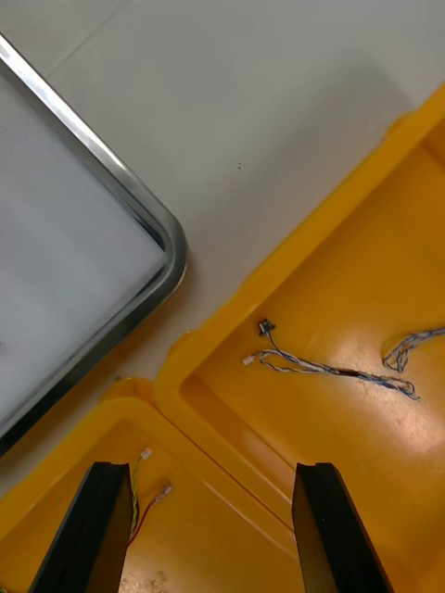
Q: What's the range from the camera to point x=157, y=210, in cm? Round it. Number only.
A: 25
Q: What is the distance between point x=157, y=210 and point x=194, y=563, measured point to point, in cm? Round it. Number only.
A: 29
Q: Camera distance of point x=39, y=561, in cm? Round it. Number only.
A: 29
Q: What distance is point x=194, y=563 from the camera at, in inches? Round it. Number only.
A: 12
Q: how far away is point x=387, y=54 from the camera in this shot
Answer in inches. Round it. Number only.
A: 11
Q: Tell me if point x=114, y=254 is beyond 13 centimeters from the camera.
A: Yes.
